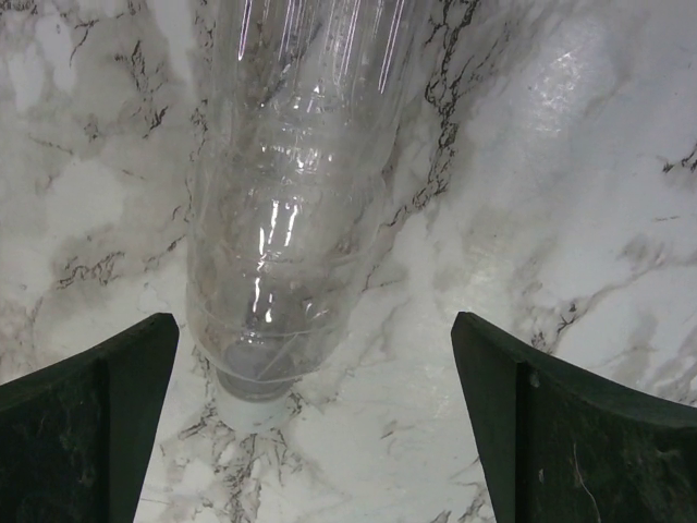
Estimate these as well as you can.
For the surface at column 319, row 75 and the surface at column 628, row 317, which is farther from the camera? surface at column 628, row 317
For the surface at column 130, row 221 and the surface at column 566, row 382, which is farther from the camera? surface at column 130, row 221
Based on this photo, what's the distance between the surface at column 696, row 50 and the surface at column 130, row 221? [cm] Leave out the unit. 22.7
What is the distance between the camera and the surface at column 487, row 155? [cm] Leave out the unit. 18.4
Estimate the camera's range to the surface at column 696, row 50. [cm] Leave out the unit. 16.5
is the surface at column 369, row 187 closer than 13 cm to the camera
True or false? false
